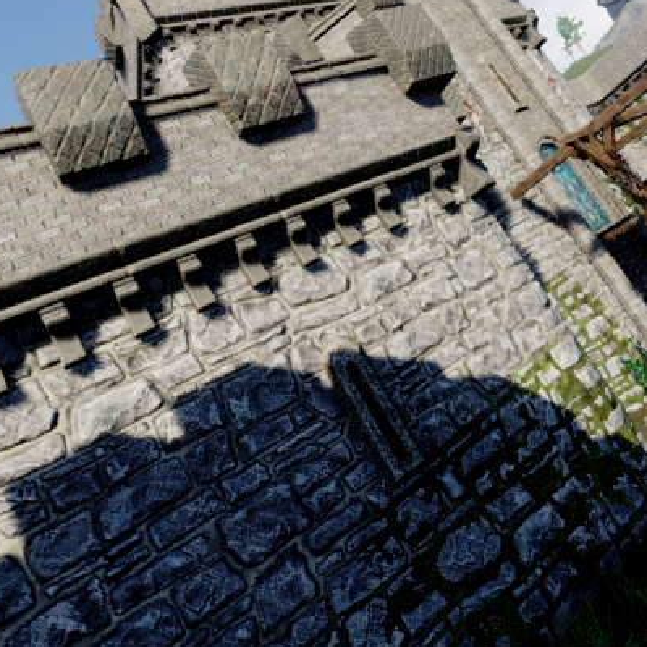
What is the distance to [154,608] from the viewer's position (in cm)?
709

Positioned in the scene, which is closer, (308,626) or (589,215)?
(308,626)

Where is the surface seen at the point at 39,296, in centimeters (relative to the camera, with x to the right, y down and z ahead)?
(-398, -41, 742)

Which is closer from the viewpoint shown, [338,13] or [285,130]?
[285,130]

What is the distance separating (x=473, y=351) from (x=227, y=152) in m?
5.79

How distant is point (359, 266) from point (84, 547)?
5.95m

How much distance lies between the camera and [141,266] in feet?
25.9

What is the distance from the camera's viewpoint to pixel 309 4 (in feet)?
70.4

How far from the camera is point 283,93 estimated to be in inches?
360

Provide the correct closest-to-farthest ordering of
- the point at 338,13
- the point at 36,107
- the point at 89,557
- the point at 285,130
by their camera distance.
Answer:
the point at 89,557 → the point at 36,107 → the point at 285,130 → the point at 338,13

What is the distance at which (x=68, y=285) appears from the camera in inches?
298

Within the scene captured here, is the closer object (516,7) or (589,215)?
(589,215)

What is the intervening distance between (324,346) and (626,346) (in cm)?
1235

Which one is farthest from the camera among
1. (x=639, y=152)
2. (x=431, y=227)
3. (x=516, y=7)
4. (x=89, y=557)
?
(x=639, y=152)

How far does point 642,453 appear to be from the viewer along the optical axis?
10.2 m

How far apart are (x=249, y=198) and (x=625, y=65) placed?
134 ft

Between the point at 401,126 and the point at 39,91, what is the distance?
21.6 feet

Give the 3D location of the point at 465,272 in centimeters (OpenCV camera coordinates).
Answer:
(286, -106, 1029)

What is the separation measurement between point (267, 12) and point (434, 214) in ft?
50.7

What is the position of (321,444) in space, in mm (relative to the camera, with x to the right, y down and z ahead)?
(-24, 1834, 8362)

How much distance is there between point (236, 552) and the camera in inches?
298

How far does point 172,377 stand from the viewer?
314 inches

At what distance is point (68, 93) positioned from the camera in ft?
25.5
